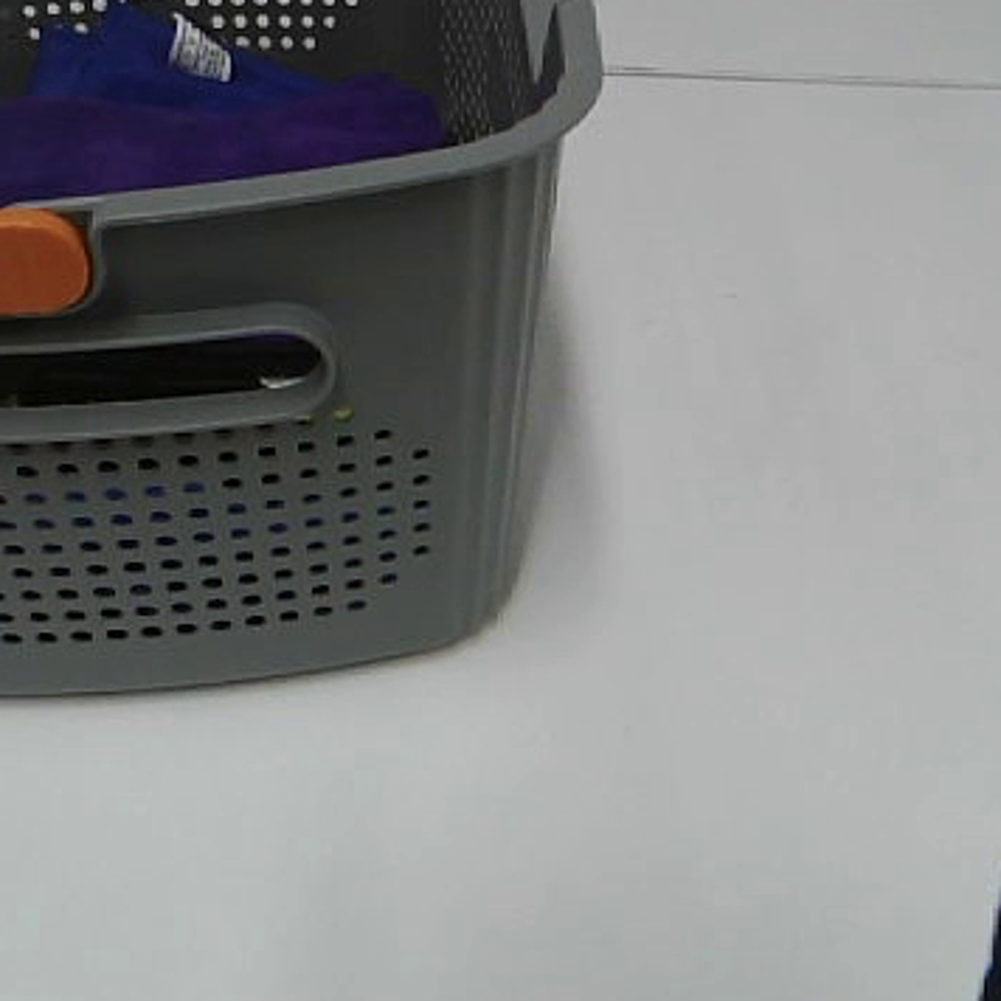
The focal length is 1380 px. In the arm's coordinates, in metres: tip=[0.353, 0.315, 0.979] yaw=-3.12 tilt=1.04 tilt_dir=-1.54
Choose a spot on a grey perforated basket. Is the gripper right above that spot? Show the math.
Grey perforated basket: pixel (164, 524)
Where the gripper would land: below the picture
Error right in the picture ≈ -0.073 m
Error up in the picture ≈ 0.196 m
Picture right, in the arm's axes = (cos(yaw), sin(yaw)) = (cos(-3.12), sin(-3.12)) = (-1.000, -0.022)
Picture up, in the arm's axes = (-sin(yaw), cos(yaw)) = (0.022, -1.000)
Move = error right · picture right + error up · picture up = -0.073 · (-1.000, -0.022) + 0.196 · (0.022, -1.000) = (0.077, -0.194) m
New position = tip + move = (0.353, 0.315) + (0.077, -0.194) = (0.430, 0.121) m
Distance to move = √(0.077² + (-0.194)²) = 0.209 m
Lined up (within 0.02 m)? 0.209 ≥ 0.02, so no
